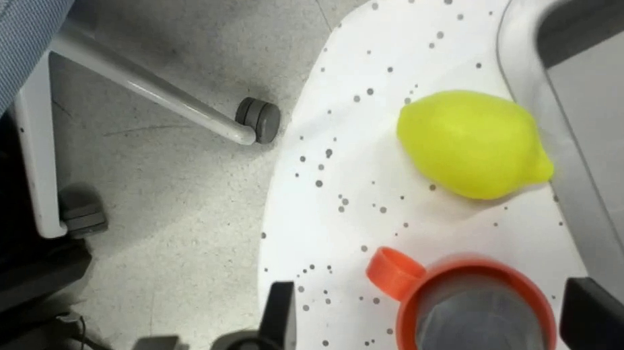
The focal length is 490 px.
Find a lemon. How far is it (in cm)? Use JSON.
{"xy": [466, 132], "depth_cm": 17.5}
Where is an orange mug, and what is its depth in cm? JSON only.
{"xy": [397, 274], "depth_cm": 20.5}
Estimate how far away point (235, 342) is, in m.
0.11
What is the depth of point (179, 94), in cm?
67.7
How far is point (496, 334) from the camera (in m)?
0.15
